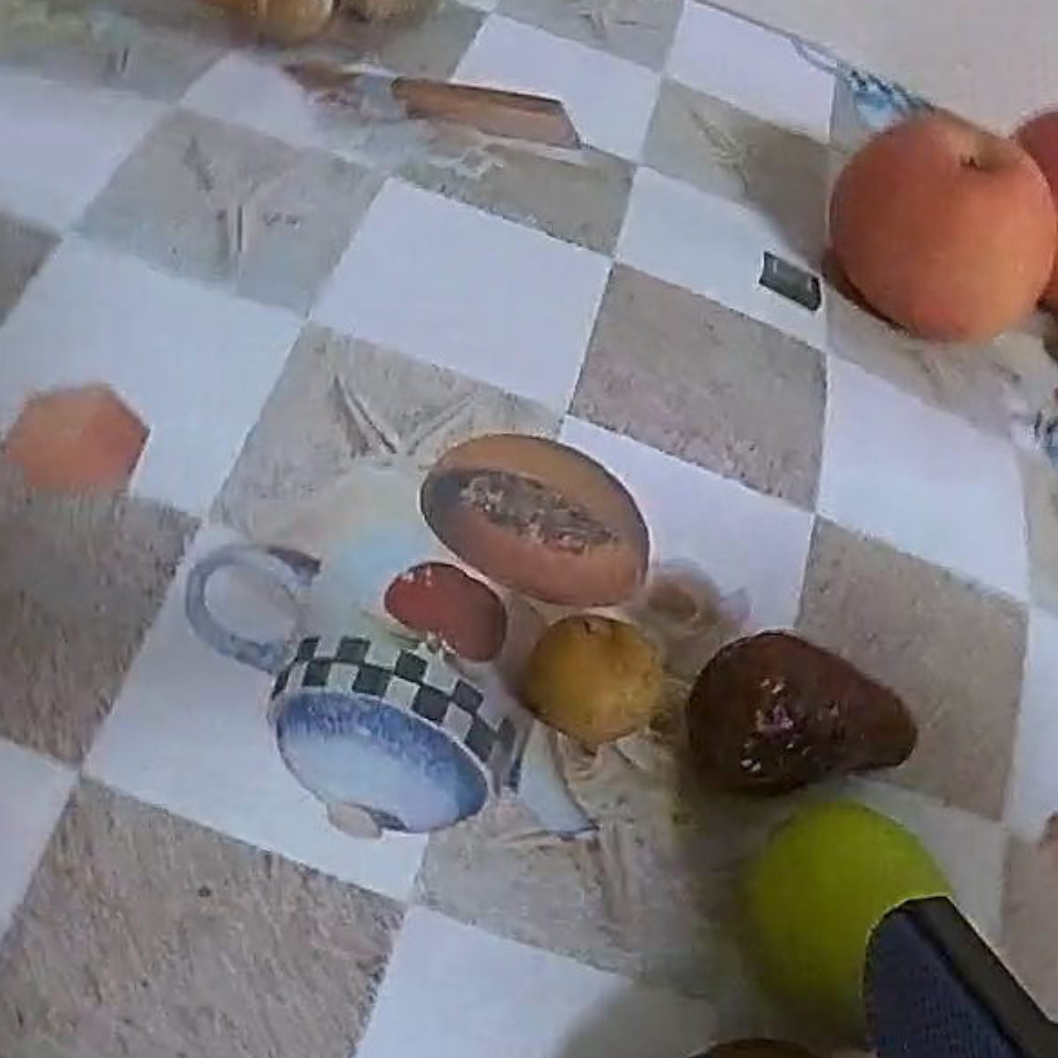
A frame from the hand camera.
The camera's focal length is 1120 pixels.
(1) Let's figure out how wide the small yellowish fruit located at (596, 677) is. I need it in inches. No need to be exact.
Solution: 1 in.
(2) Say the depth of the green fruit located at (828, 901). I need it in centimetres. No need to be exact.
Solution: 18 cm.
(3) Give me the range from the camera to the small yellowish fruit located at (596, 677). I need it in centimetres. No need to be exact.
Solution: 21 cm.
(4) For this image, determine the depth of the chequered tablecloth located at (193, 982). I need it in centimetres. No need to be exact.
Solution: 19 cm.
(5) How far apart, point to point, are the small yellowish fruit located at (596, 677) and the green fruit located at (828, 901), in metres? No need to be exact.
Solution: 0.06 m.
